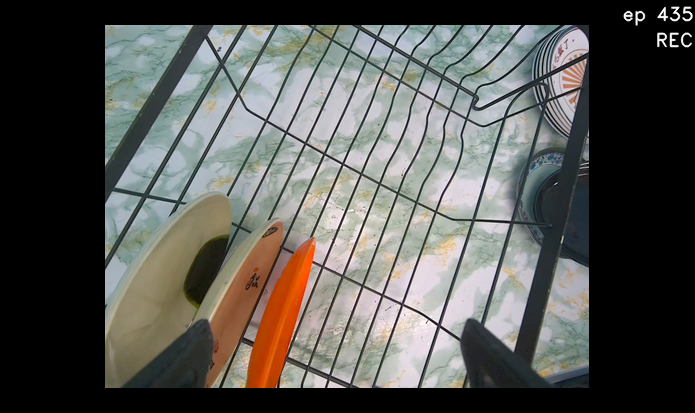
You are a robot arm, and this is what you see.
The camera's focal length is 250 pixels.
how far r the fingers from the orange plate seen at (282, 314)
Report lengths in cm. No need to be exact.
10 centimeters
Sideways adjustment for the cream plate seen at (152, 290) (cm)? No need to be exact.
14 centimeters left
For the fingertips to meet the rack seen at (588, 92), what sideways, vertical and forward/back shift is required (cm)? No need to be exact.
24 centimeters right / 5 centimeters up / 18 centimeters forward
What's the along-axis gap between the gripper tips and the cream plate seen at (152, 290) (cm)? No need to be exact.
8 centimeters
